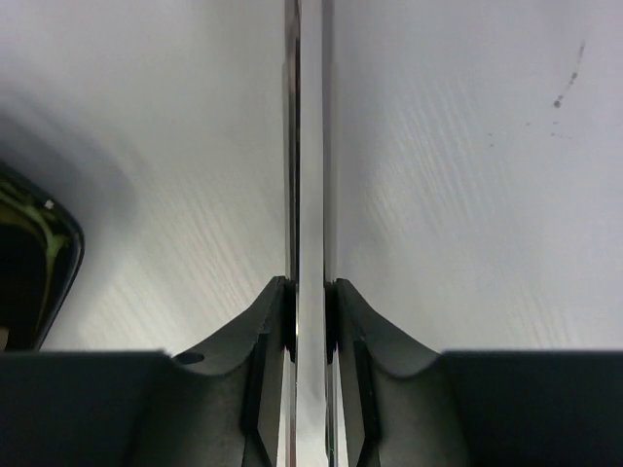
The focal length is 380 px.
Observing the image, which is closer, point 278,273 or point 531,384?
point 531,384

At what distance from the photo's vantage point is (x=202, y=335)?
18.0 cm

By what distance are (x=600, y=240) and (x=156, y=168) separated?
193 millimetres

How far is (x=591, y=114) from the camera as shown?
149mm

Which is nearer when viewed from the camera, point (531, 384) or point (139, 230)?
point (531, 384)

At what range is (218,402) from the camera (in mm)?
49

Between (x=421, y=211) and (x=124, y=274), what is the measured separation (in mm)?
134

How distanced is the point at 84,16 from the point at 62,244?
0.083 m

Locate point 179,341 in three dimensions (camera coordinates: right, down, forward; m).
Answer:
(-0.065, 0.050, 0.182)

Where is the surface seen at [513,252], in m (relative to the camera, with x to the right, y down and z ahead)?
(0.088, 0.007, 0.168)

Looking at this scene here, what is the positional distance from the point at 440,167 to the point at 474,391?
0.445 feet

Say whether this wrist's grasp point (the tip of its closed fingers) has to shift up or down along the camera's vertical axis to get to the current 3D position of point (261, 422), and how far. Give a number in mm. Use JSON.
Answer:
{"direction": "down", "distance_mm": 20}

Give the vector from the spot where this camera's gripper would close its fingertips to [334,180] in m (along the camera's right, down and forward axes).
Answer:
(0.010, -0.043, 0.007)

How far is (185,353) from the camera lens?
0.257ft

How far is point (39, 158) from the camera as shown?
0.500 ft

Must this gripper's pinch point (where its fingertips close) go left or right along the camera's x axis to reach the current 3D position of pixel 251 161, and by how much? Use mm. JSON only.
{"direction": "left", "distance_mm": 24}

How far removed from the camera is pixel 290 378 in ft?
0.619

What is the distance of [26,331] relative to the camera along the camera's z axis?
15.6 centimetres

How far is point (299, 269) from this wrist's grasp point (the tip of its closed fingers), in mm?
21

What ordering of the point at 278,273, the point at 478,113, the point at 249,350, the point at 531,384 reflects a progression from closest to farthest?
the point at 531,384, the point at 249,350, the point at 478,113, the point at 278,273

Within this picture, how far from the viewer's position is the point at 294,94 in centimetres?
14.5

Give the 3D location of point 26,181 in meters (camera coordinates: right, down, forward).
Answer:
(-0.100, -0.019, 0.130)

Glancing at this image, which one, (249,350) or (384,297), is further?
(384,297)

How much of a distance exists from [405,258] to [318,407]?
9.1 centimetres

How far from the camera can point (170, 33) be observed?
13.8 centimetres

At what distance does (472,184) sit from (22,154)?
0.184 m

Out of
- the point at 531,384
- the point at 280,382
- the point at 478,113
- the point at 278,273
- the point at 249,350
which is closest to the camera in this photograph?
the point at 531,384
